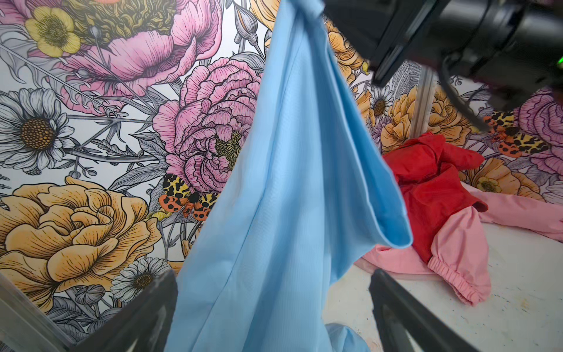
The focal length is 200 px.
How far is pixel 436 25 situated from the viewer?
152 millimetres

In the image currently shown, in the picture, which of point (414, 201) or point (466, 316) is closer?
point (466, 316)

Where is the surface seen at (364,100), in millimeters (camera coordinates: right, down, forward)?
(287, -209, 633)

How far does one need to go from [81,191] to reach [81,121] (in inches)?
5.02

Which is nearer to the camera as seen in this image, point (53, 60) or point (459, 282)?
point (53, 60)

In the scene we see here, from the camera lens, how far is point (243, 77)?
1.470 feet

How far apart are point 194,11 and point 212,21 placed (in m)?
0.033

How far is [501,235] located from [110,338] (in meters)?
0.820

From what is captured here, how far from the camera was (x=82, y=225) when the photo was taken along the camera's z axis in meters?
0.397

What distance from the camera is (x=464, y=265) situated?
0.426 meters

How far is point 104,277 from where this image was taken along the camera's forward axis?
1.477 feet

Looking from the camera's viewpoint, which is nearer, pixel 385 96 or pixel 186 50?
pixel 186 50

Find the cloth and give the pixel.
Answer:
[289, 182]

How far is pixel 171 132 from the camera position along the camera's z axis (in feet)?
1.370

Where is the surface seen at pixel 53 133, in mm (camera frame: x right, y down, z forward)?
(-377, -57, 335)

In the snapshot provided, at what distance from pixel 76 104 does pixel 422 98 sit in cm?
97.4

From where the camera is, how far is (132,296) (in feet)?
1.623

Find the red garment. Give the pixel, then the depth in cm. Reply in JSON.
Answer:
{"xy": [432, 182], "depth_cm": 54.5}

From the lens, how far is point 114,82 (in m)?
0.350
